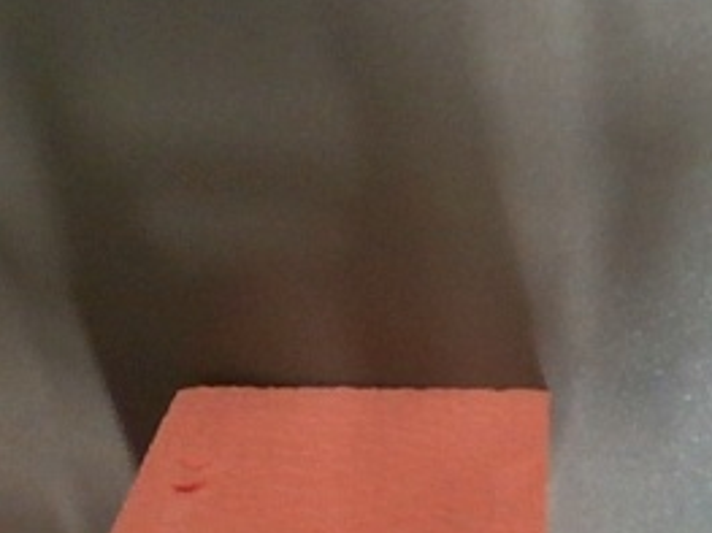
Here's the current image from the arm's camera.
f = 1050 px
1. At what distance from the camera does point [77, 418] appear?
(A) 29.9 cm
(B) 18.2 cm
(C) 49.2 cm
B
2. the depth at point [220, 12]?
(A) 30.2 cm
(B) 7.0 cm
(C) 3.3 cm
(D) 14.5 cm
D
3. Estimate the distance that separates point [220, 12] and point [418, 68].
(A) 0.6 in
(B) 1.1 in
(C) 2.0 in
B
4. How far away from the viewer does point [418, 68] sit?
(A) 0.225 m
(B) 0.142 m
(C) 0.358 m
B
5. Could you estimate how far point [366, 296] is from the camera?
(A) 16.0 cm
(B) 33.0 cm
A
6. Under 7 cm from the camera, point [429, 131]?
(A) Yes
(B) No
B
